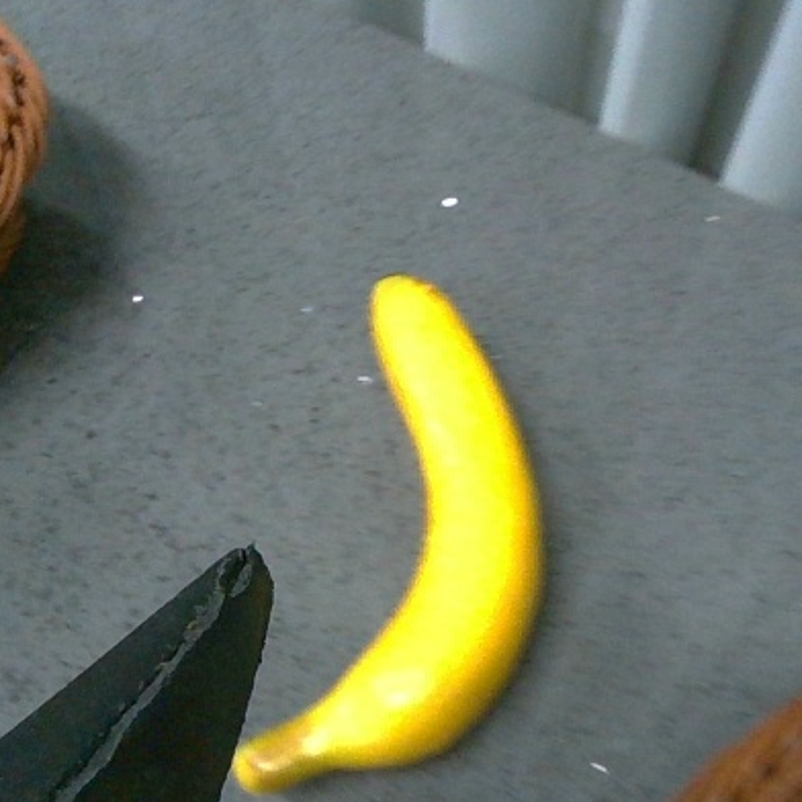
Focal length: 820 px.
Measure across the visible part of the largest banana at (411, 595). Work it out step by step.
Physical span ≈ 14.3 cm
Opposite edges: (361, 768), (483, 354)
Span in pixels = √((483 - 361)² + (768 - 354)²) = 432 px
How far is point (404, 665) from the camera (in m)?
0.232
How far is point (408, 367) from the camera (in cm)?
29.9
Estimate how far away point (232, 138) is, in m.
0.424
